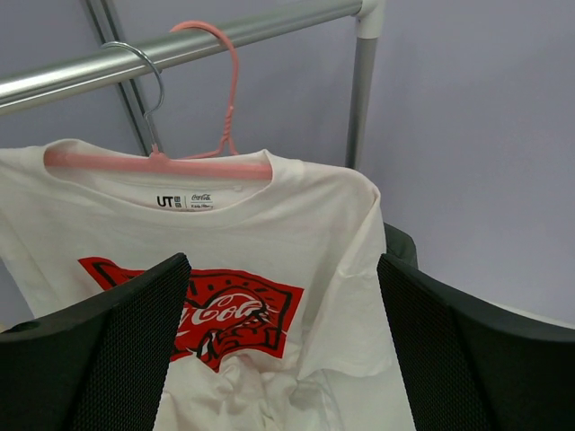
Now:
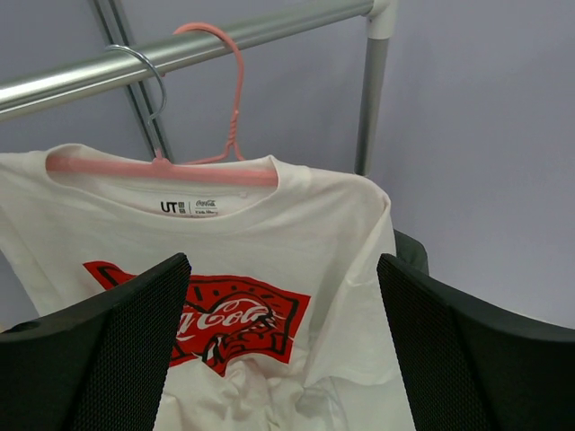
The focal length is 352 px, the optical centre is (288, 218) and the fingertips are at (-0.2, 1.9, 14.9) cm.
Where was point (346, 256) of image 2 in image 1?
[338, 248]
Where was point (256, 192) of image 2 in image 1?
[251, 186]
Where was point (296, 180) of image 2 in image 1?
[290, 174]
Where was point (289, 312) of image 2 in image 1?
[283, 305]
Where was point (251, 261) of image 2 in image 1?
[245, 255]
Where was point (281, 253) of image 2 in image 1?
[275, 246]
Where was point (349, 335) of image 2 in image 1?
[342, 327]
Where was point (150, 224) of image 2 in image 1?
[146, 218]
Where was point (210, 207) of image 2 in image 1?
[206, 201]
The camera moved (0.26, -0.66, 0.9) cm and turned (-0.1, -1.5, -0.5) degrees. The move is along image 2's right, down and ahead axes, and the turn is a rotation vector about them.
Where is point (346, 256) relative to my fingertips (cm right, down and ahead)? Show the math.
Match in image 1: (338, 248)
Lens distortion: small
Corrected for the turn = (338, 248) rotated by (0.1, 1.5, 0.5) degrees = (347, 248)
Shift in y = 248 - 256 = -8 px, too small to triangulate
Depth: about 31.8 cm
Right of the camera = (x - centre x) * depth / focal length = (346 - 288) * 31.8 / 352 = 5.2 cm
Down from the camera = (y - centre y) * depth / focal length = (256 - 218) * 31.8 / 352 = 3.4 cm
Offset = (right, down, depth) - fingertips = (5.2, 3.4, 31.8) - (-0.2, 1.9, 14.9) = (5.4, 1.5, 16.9) cm
Is that point where the fingertips would close? no
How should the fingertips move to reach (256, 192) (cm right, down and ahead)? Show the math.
Match in image 1: (251, 186)
Lens distortion: small
Corrected for the turn = (251, 186) rotated by (0.1, 1.5, 0.5) degrees = (261, 185)
Shift in y = 185 - 192 = -7 px, too small to triangulate
Depth: about 27.5 cm
Right of the camera = (x - centre x) * depth / focal length = (256 - 288) * 27.5 / 352 = -2.5 cm
Down from the camera = (y - centre y) * depth / focal length = (192 - 218) * 27.5 / 352 = -2.0 cm
Offset = (right, down, depth) - fingertips = (-2.5, -2.0, 27.5) - (-0.2, 1.9, 14.9) = (-2.3, -3.9, 12.6) cm
Is that point where the fingertips would close? no
